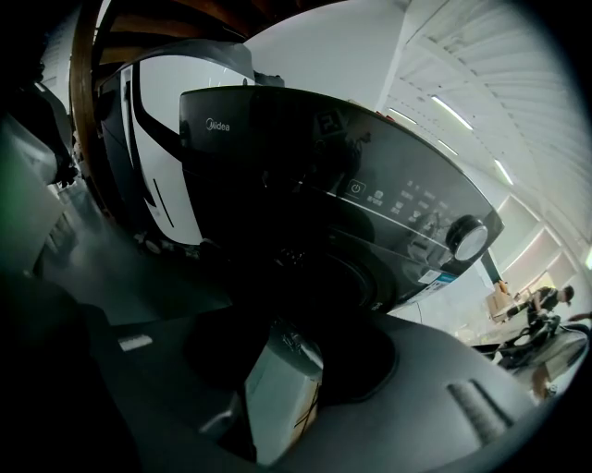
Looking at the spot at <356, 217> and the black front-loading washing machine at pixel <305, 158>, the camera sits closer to the black front-loading washing machine at pixel <305, 158>.
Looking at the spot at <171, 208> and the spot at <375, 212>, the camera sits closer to the spot at <375, 212>.
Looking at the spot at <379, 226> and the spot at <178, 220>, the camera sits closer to the spot at <379, 226>.
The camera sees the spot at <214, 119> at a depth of 0.138 m.
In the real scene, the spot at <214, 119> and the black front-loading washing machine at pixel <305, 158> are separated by 0.135 m, point to point.
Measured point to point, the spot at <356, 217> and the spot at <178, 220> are 0.676 m apart.
